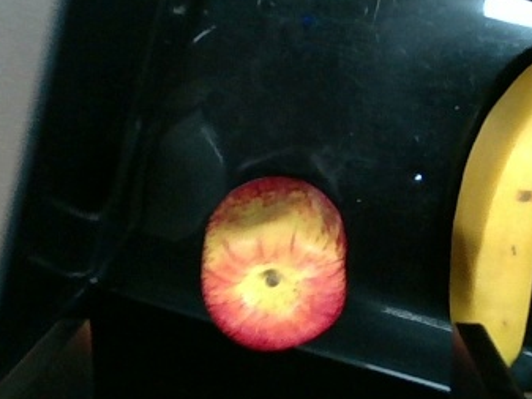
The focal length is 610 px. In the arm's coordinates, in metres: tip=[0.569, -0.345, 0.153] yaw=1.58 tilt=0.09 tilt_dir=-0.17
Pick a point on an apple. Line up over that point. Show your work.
Apple: pixel (275, 245)
Going straight down, the gripper lands at: (288, 232)
Offset right in the image ≈ -0.006 m
Offset up in the image ≈ -0.005 m
Image right, in the arm's axes = (cos(yaw), sin(yaw)) = (cos(1.58), sin(1.58)) = (-0.009, 1.000)
Image up, in the arm's axes = (-sin(yaw), cos(yaw)) = (-1.000, -0.009)
Move = offset right × image right + offset up × image up = -0.006 × (-0.009, 1.000) + (-0.005) × (-1.000, -0.009) = (0.005, -0.006) m
New position = tip + move = (0.569, -0.345) + (0.005, -0.006) = (0.574, -0.351) m
Length of the move = √(0.005² + (-0.006)²) = 0.008 m
Lined up before moving (within 0.02 m)? 0.008 < 0.02, so yes
